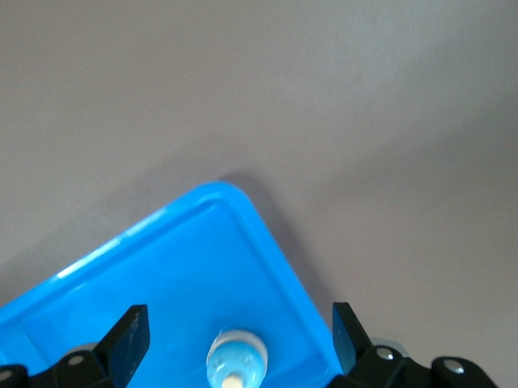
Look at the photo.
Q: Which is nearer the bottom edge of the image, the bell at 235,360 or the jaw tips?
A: The bell at 235,360.
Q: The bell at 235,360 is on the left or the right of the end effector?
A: Left.
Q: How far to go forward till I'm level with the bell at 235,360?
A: 12.9 cm.
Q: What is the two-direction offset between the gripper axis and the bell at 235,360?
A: 1.2 cm left, 11.9 cm down.
